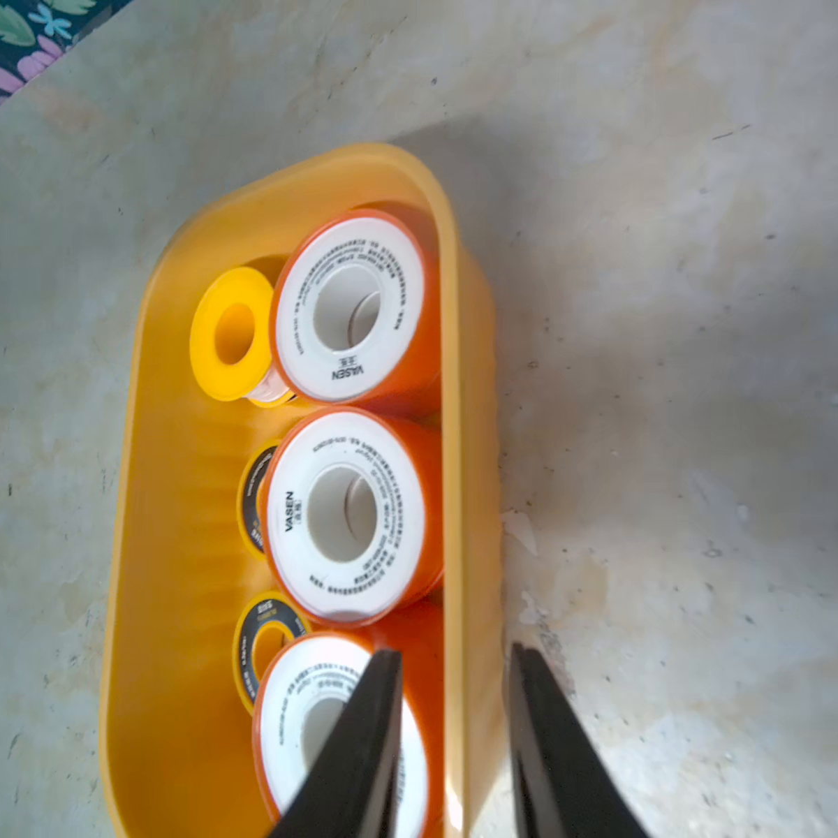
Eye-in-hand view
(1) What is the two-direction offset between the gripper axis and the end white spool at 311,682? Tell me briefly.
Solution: Slide 0.042 meters to the left and 0.056 meters down.
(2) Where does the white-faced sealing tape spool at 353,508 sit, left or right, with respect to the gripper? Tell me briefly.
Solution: Should be left.
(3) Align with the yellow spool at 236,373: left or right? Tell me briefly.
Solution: Left, no doubt.
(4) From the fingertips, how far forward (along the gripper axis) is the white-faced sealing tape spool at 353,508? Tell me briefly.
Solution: Close to 0.072 meters.
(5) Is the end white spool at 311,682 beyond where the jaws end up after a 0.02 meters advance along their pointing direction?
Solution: yes
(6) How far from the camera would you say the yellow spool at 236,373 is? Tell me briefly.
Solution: Roughly 0.208 meters.
